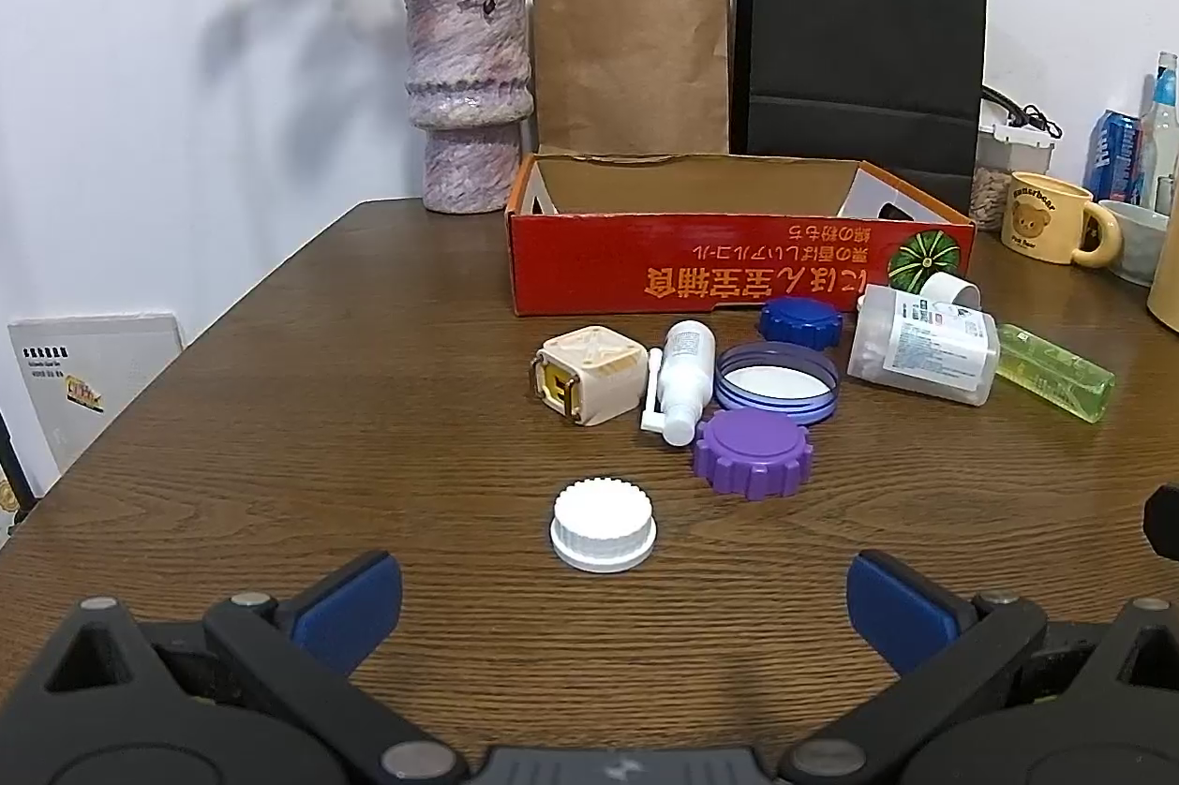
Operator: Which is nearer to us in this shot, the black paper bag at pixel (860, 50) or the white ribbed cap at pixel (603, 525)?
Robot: The white ribbed cap sits closer.
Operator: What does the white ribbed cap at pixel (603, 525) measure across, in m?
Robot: Around 0.042 meters, I'd say.
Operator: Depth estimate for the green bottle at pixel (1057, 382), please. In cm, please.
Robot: Maybe 36.1 centimeters.
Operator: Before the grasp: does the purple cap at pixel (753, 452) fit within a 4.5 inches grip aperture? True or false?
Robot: true
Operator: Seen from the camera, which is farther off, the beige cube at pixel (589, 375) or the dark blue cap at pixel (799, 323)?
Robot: Looks like the dark blue cap.
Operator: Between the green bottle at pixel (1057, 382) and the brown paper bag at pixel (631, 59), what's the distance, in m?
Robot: Approximately 0.530 meters.
